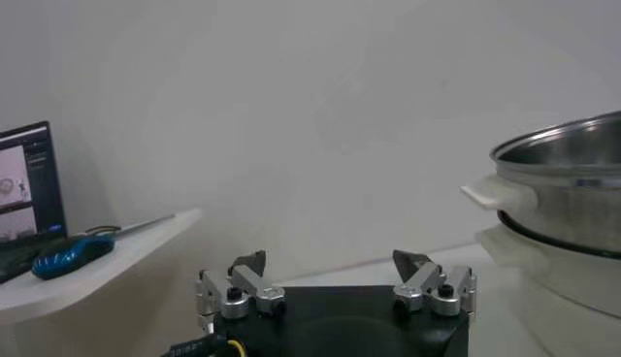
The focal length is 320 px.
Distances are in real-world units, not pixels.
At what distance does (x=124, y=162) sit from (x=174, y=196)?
5.35 inches

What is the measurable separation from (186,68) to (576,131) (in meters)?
0.675

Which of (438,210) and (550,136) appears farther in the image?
(438,210)

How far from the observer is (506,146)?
406 mm

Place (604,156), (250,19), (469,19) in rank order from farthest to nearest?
(250,19)
(469,19)
(604,156)

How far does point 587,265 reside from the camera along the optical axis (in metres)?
0.256

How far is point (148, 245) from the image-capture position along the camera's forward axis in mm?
449

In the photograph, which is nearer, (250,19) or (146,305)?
(250,19)

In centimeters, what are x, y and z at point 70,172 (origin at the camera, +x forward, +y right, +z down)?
(73.0, -56.3, -2.1)

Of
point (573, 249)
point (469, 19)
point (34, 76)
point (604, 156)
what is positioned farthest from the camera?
point (34, 76)

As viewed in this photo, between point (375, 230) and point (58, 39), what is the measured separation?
79.2cm

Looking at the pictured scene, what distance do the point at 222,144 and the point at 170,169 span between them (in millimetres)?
136

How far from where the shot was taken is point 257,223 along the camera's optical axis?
693mm

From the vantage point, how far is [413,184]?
0.635 metres

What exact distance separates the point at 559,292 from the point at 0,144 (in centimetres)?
97.0

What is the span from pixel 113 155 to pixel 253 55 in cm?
39.1

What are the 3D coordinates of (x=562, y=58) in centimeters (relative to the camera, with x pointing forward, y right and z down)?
(55.9, 44.1, -21.8)

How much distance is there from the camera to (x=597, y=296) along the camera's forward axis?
0.261 metres

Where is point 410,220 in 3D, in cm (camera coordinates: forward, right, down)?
(64.8, 19.8, 8.0)

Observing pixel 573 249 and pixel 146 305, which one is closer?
pixel 573 249

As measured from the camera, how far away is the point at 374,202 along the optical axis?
652 millimetres

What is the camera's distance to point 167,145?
689 millimetres

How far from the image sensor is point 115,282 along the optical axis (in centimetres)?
76.5
